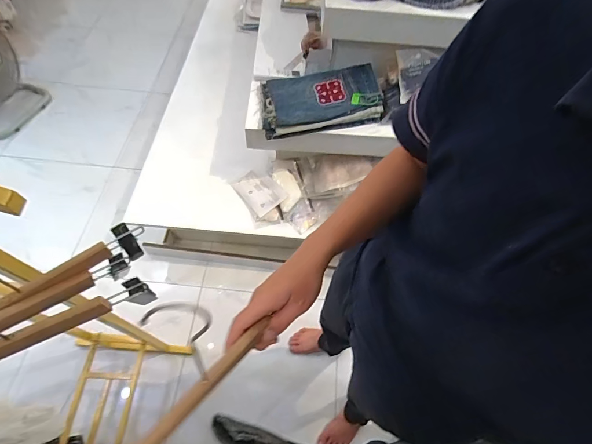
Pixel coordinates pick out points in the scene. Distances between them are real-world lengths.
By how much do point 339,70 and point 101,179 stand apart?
125.1cm

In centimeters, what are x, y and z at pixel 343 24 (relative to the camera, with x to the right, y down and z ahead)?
(14.5, -59.8, 103.2)

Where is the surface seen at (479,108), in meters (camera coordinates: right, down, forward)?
(0.141, -0.087, 0.261)

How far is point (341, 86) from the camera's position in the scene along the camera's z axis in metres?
1.156

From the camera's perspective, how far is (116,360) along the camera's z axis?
4.155 feet

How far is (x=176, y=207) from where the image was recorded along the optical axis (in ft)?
4.132

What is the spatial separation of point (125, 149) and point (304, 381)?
1.508 metres

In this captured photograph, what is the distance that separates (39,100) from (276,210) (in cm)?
157.4

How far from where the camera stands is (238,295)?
1461 mm

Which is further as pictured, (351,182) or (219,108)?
(219,108)

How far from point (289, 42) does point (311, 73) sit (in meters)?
0.315

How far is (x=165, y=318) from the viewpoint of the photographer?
1.300 metres

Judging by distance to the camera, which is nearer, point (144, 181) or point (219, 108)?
point (144, 181)

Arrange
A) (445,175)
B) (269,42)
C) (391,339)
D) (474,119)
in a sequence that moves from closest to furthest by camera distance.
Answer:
(474,119), (445,175), (391,339), (269,42)

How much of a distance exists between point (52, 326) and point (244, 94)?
1489 millimetres

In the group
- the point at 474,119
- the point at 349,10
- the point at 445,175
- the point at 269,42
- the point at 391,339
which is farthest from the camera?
the point at 269,42

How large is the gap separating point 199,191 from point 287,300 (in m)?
0.997

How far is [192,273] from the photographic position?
1.482 m

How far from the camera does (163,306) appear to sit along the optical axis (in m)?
1.346

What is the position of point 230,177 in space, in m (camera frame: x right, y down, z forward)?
(-0.264, -0.180, 1.367)

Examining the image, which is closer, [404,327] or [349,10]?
[404,327]

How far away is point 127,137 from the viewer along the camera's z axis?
188.8cm

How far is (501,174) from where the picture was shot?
0.239 metres
